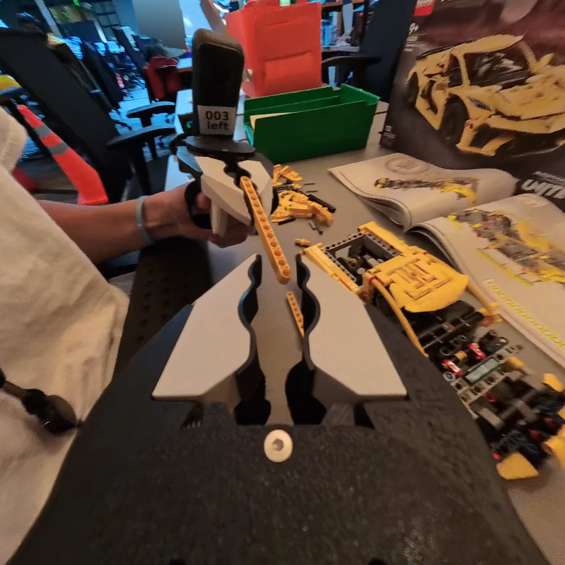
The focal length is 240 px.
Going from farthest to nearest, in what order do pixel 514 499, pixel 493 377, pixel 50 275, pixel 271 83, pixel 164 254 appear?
1. pixel 271 83
2. pixel 164 254
3. pixel 50 275
4. pixel 493 377
5. pixel 514 499

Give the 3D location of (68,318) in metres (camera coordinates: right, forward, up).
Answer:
(-0.207, 0.229, -0.035)

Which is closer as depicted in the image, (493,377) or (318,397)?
(318,397)

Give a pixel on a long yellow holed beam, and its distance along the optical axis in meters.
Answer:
[266, 229], 0.166 meters

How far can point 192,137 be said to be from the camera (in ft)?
0.825

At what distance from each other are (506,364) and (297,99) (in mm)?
747

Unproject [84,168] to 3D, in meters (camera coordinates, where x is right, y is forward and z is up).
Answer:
(-1.577, 1.892, 0.908)

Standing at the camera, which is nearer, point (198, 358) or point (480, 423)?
point (198, 358)

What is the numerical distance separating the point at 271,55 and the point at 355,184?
0.759 metres

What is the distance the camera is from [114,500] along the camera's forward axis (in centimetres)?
4.2

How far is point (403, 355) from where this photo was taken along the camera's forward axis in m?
0.074

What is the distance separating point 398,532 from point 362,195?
45.2cm

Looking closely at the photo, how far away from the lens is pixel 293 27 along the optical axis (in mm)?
822

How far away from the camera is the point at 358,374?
0.068 m

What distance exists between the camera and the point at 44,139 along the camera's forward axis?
165.6cm

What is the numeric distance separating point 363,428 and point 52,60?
151.7 cm

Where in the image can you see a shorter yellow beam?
[295, 308]

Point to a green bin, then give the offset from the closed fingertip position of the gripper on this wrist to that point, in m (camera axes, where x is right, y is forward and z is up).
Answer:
[308,131], offset (0.060, 0.379, 0.323)

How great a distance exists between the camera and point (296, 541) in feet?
0.125

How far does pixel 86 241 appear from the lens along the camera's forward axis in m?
0.334
